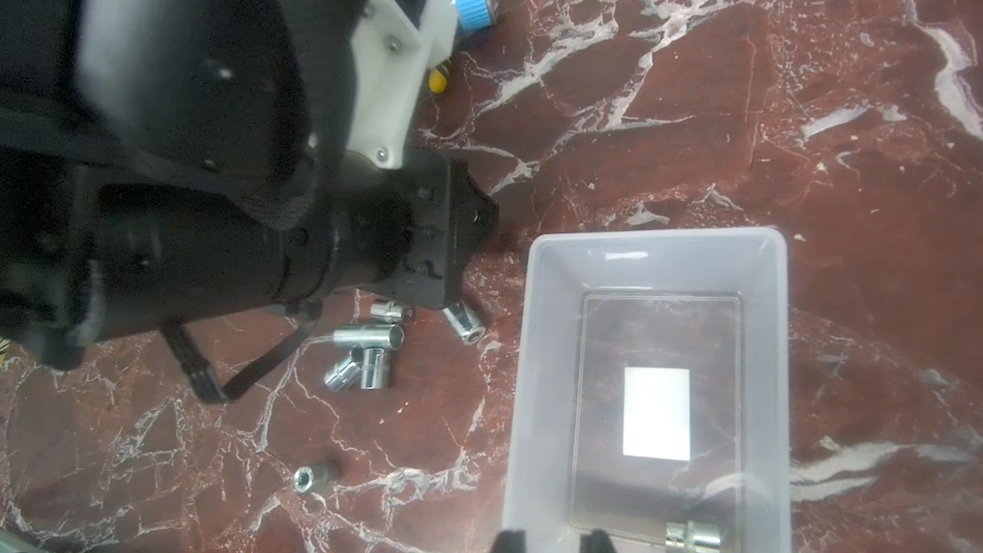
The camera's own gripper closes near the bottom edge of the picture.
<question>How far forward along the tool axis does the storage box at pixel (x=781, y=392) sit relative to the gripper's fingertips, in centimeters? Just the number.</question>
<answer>7.1</answer>
